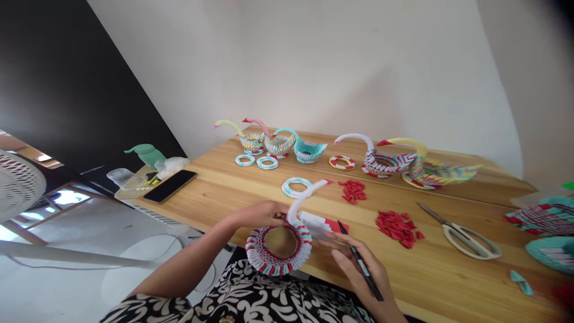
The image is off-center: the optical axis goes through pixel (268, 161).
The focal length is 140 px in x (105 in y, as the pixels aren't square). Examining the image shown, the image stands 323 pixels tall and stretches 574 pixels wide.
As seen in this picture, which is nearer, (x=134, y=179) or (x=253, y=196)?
(x=253, y=196)

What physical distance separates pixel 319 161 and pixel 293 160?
0.358ft

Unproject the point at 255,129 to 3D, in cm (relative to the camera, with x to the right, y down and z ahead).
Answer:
(-8.6, -27.6, 92.8)

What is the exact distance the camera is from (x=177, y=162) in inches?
23.21

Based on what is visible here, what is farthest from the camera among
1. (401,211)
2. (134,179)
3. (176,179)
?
(134,179)

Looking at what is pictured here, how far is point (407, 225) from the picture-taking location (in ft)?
1.195

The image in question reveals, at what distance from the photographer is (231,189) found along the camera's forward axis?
46.8 centimetres

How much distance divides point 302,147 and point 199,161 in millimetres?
452

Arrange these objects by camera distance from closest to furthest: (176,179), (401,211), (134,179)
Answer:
(401,211), (176,179), (134,179)

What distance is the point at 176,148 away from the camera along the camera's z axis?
1136mm

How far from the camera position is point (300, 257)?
0.839 feet

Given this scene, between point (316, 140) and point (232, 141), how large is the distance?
0.503m

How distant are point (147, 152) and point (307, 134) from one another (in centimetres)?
82.0

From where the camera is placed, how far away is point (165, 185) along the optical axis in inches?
19.11

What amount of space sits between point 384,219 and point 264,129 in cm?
53.8

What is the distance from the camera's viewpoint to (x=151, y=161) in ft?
1.928

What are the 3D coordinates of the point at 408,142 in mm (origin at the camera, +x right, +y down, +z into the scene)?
(432, -75, 432)

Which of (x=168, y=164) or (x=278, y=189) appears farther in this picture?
(x=168, y=164)

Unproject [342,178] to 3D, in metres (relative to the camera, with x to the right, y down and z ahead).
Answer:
(0.273, 0.087, 0.512)

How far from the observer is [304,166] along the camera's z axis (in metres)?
0.585

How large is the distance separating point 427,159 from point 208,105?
99.6cm

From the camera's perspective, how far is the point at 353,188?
46.9cm
